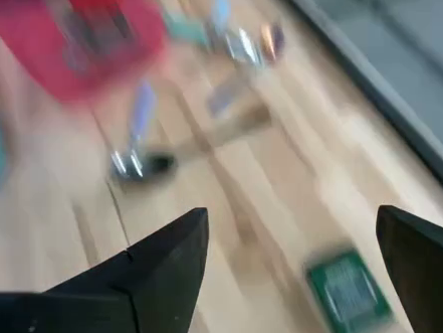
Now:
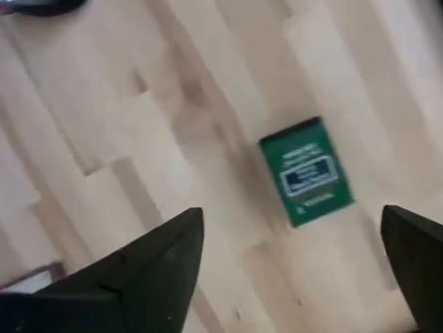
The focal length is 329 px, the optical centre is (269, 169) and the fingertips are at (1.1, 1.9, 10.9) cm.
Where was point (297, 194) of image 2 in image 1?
[341, 310]
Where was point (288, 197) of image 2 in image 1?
[333, 313]
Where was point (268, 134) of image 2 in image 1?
[311, 266]
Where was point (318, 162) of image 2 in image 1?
[357, 280]
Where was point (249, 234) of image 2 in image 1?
out of view
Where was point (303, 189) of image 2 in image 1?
[347, 306]
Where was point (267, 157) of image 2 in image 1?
[312, 282]
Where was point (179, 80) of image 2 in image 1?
[236, 227]
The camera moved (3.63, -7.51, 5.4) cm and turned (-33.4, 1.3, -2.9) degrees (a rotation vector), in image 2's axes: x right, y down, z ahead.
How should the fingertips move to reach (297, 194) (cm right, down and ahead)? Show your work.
In image 1: (341, 310)
Lens distortion: small
Corrected for the turn = (341, 310) rotated by (33.4, -1.3, 2.9) degrees = (326, 113)
Disparity in y = 113 - 194 = -81 px
Pixels from centre = 113 - 169 = -56 px
Depth = (focal length × move down - pixels from centre × move ahead) / disparity = (329 × (-7.51) - (-56) × 5.4) / (-81) = (-2470.79 - (-302.4)) / (-81) = -2168.39 / (-81) = 26.8 cm
Right of the camera = (x - centre x) × depth / focal length = (297 - 269) × 26.8 / 329 = 2.3 cm
Down from the camera = (y - centre y) × depth / focal length = (194 - 169) × 26.8 / 329 = 2.0 cm
Offset = (right, down, depth) - fingertips = (2.3, 2.0, 26.8) - (1.1, 1.9, 10.9) = (1.2, 0.1, 15.9) cm
Between the fingers? no
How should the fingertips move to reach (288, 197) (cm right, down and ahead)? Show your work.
In image 1: (333, 313)
Lens distortion: small
Corrected for the turn = (333, 313) rotated by (33.4, -1.3, 2.9) degrees = (319, 115)
Disparity in y = 115 - 197 = -82 px
Pixels from centre = 115 - 169 = -54 px
Depth = (focal length × move down - pixels from centre × move ahead) / disparity = (329 × (-7.51) - (-54) × 5.4) / (-82) = (-2470.79 - (-291.6)) / (-82) = -2179.19 / (-82) = 26.6 cm
Right of the camera = (x - centre x) × depth / focal length = (288 - 269) × 26.6 / 329 = 1.5 cm
Down from the camera = (y - centre y) × depth / focal length = (197 - 169) × 26.6 / 329 = 2.3 cm
Offset = (right, down, depth) - fingertips = (1.5, 2.3, 26.6) - (1.1, 1.9, 10.9) = (0.4, 0.4, 15.7) cm
Between the fingers? no
